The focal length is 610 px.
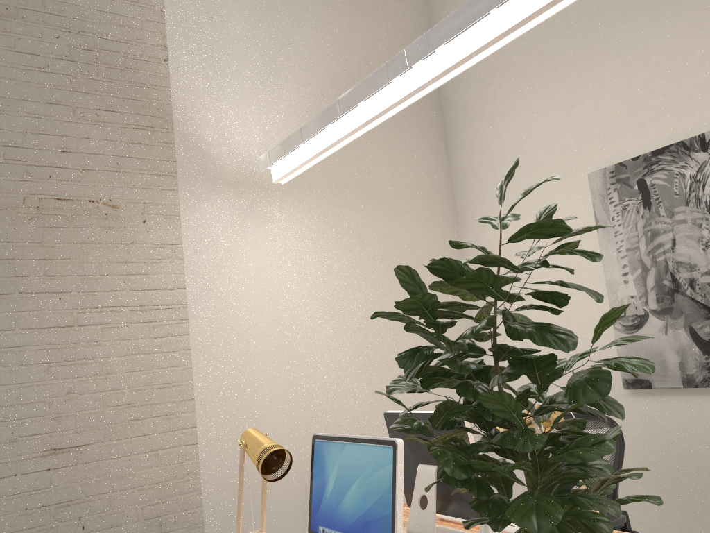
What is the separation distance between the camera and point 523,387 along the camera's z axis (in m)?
1.29

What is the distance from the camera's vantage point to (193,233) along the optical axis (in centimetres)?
319

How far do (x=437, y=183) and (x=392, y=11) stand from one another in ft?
4.09

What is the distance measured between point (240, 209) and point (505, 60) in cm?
196

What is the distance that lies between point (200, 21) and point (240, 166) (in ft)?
2.75

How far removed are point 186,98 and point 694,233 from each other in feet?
8.72

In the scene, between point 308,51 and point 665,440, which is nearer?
point 665,440

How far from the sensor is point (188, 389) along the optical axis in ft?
9.95

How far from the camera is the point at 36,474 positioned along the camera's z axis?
8.55 feet

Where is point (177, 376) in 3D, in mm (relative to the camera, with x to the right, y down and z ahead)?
(-869, 492, 3015)

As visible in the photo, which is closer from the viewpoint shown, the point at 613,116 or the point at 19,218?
the point at 19,218

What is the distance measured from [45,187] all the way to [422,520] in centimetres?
220

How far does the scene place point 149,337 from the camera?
9.74 feet

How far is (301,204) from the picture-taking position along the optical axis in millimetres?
3593

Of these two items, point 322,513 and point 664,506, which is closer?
point 322,513

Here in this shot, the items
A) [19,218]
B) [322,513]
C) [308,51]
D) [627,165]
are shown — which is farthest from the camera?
[308,51]

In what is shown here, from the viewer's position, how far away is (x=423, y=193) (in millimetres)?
4167

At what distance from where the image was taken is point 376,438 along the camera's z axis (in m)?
1.82

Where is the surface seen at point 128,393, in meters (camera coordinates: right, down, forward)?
(-1.06, 0.55, 2.87)

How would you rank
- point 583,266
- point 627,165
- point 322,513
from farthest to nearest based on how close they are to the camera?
point 583,266 > point 627,165 > point 322,513

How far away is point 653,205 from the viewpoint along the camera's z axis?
3097mm

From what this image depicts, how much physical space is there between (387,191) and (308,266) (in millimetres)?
810

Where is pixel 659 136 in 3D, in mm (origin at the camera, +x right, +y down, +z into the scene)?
(1541, -707, 3116)
